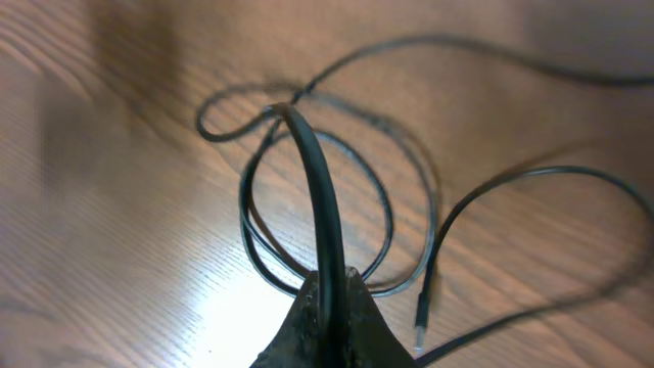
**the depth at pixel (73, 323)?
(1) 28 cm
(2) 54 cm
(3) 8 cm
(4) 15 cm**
1

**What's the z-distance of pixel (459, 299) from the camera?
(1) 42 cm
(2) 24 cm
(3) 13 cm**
2

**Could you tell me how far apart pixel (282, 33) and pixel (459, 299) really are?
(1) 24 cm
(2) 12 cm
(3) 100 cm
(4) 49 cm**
1

